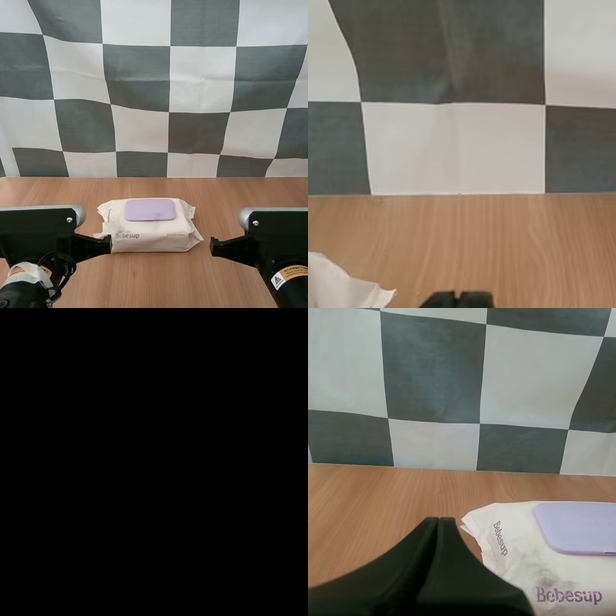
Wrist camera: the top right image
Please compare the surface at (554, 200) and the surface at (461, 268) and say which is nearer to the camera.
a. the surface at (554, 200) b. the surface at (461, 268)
b
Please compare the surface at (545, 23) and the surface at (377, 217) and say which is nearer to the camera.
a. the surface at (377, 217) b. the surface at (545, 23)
b
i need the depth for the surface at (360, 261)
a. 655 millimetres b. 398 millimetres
b
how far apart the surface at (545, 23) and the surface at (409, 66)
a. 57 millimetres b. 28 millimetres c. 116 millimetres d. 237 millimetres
c
